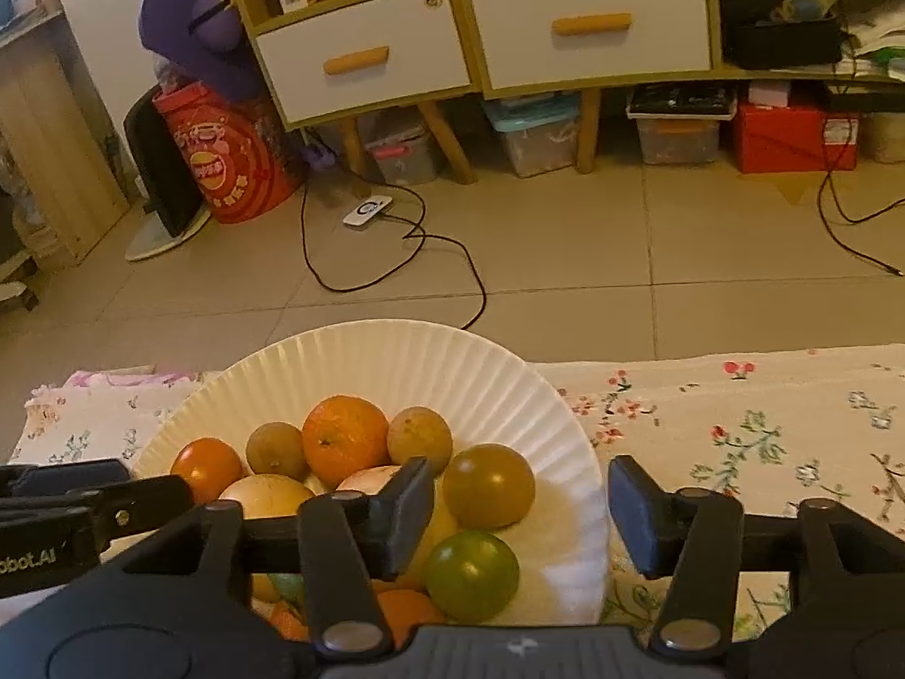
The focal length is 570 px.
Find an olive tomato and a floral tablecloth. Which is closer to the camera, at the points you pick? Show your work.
Olive tomato: at (487, 485), depth ≈ 18.1 cm
Floral tablecloth: at (870, 444), depth ≈ 20.3 cm
Compare the depths: 18.1 < 20.3
Answer: olive tomato
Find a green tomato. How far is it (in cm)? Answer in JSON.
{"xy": [470, 574], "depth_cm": 16.0}
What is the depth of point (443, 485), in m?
0.190
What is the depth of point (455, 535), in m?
0.170
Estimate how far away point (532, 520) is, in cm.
18.6
